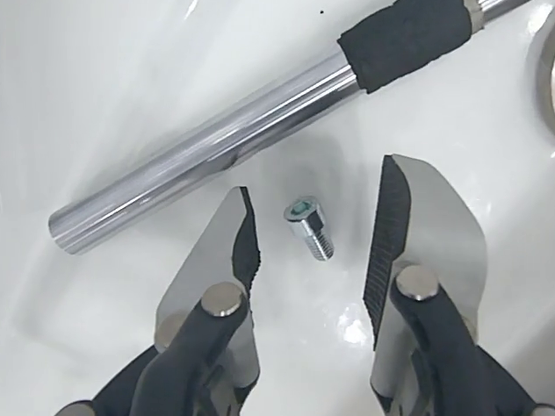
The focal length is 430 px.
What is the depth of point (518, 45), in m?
0.136
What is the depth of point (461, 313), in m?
0.083
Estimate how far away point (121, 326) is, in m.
0.159
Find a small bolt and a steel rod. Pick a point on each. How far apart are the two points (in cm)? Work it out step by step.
Small bolt: pixel (312, 226), depth ~ 14.7 cm
Steel rod: pixel (398, 46), depth ~ 11.9 cm
Difference in the image plane ~ 6.0 cm
Depth difference = 14.7 - 11.9 = 2.8 cm
Distance = sqrt(difference in the image plane**2 + depth difference**2) = sqrt(6.0**2 + 2.8**2) = 6.6 cm
